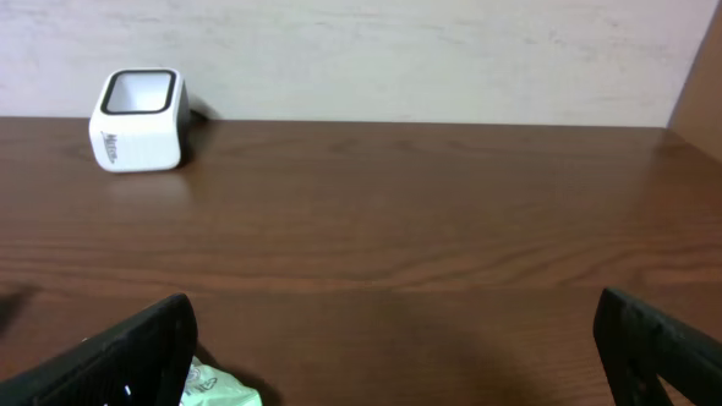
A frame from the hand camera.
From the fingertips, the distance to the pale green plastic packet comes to 16.2 cm.
